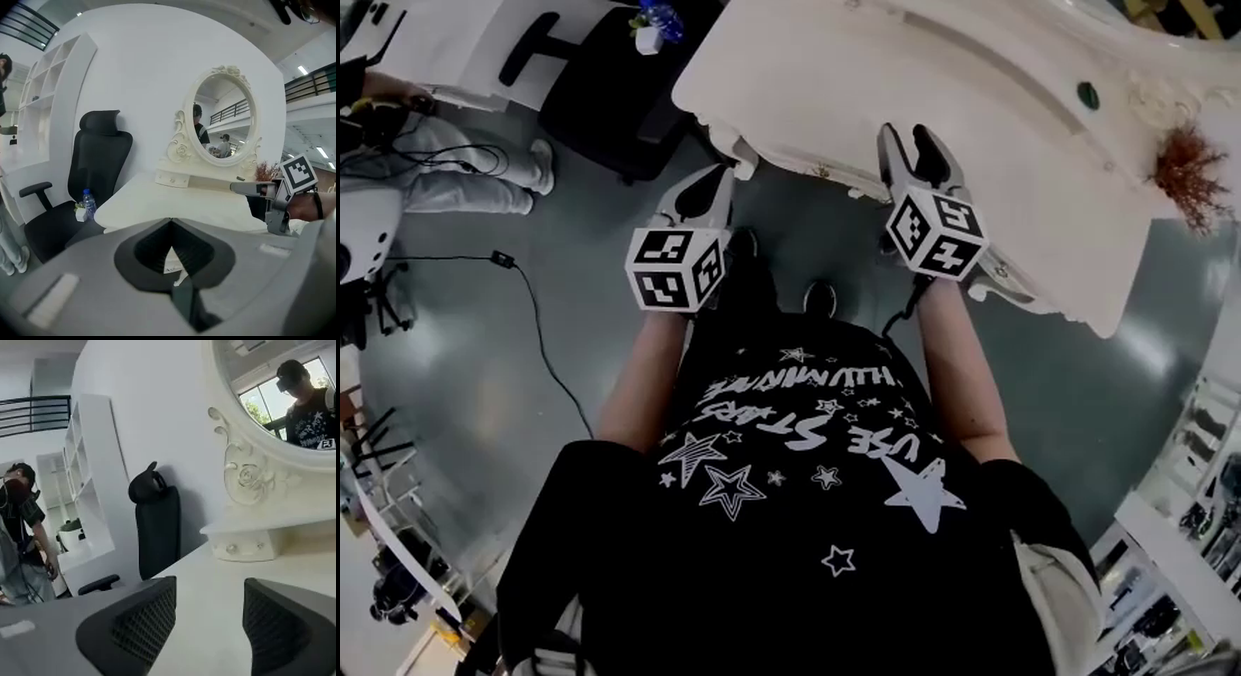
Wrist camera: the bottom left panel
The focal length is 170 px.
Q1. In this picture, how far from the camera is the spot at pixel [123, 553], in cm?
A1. 114.3

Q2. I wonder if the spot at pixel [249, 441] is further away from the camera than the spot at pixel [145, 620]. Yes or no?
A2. yes

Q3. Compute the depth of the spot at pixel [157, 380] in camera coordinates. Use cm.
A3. 70.7

